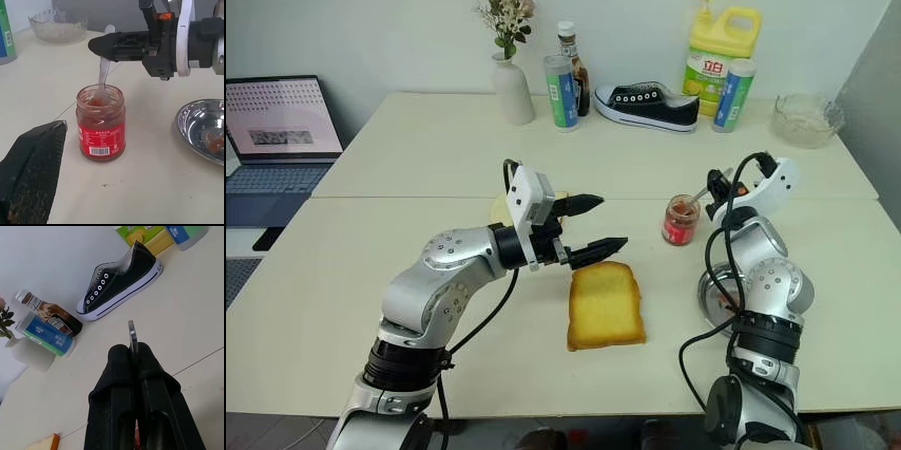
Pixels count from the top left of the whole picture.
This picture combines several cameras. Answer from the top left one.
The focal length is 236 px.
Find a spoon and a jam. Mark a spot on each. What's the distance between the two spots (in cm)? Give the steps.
Spoon: at (103, 84), depth ≈ 26.8 cm
Jam: at (100, 123), depth ≈ 24.6 cm
Offset across the image ≈ 4.2 cm
Depth offset = 26.8 - 24.6 = 2.2 cm
Distance = sqrt(offset across the image^2 + depth offset^2) = sqrt(4.2^2 + 2.2^2) = 4.7 cm
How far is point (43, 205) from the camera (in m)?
0.073
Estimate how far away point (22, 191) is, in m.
0.061
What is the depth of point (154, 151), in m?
0.296
